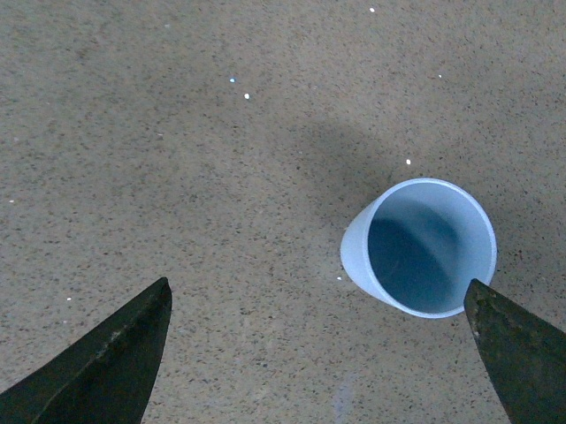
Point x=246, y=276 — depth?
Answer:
28.2 centimeters
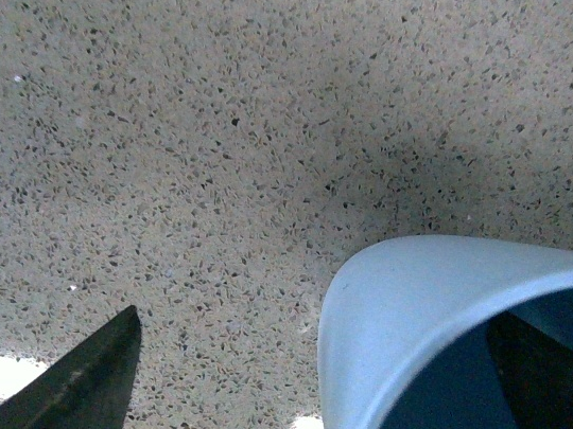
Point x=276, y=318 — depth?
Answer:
16.6 centimeters
